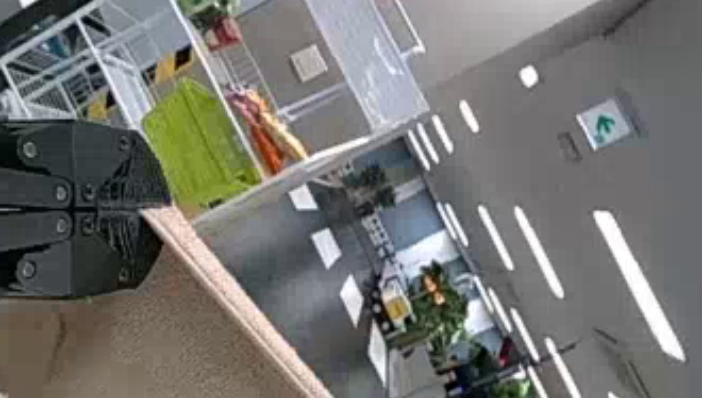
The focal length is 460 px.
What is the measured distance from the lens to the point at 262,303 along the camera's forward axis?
3.517 meters

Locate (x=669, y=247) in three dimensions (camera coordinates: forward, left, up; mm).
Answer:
(3179, -2118, -329)

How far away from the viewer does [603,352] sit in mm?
5491

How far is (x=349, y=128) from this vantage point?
1978mm

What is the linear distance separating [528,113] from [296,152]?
141.53 inches

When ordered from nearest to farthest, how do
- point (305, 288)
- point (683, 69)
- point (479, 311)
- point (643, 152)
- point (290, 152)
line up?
point (290, 152)
point (683, 69)
point (643, 152)
point (305, 288)
point (479, 311)

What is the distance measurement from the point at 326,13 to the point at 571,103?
2591 millimetres

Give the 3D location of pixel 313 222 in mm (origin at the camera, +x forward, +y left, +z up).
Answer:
(7261, 602, -372)

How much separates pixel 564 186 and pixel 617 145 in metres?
1.233

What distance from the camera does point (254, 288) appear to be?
11.493ft

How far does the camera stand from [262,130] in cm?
131.5

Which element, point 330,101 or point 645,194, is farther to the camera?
point 645,194

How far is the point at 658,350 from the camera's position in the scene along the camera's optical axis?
4.154 meters

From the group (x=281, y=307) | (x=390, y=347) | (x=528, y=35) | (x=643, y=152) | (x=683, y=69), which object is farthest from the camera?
(x=390, y=347)

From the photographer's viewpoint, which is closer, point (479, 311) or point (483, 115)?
point (483, 115)

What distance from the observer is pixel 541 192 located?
198.27 inches

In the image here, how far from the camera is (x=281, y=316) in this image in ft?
12.461

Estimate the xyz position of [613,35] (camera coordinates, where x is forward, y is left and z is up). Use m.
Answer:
(2.634, -1.444, 0.904)

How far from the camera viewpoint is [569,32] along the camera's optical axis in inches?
86.38

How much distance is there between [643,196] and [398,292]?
604.1 centimetres

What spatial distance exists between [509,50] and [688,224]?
1.812 meters

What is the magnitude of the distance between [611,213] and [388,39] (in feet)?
9.929

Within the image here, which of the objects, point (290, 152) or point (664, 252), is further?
point (664, 252)
